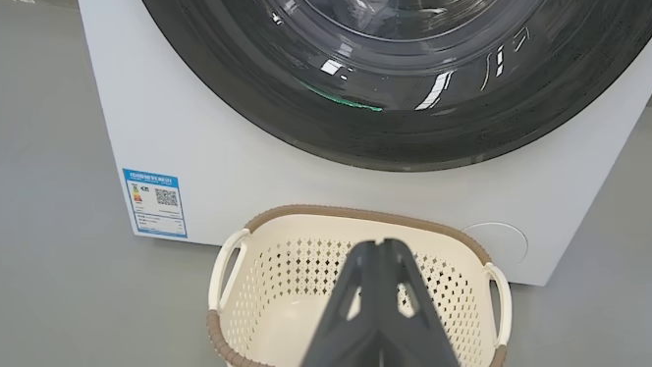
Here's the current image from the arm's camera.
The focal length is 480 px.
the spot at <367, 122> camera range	45.9 cm
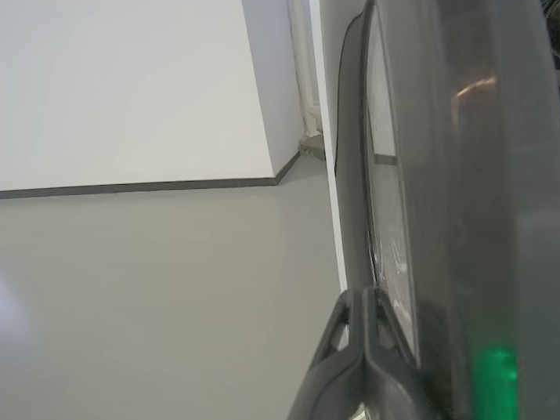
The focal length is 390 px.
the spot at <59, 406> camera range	74.4 cm
